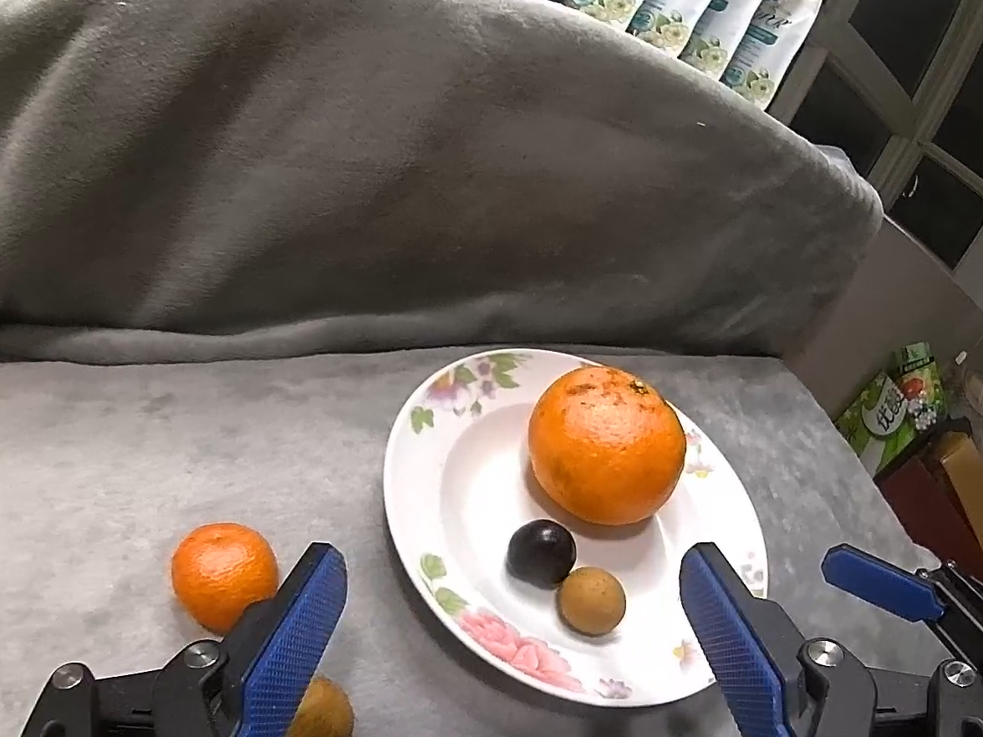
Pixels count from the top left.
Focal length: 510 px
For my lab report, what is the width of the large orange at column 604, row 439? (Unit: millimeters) 70 millimeters.
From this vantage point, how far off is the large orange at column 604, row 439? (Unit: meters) 0.202 meters.
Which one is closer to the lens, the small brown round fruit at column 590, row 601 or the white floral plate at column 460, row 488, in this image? The small brown round fruit.
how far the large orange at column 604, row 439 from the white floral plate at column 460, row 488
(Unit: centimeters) 6.4 centimeters.
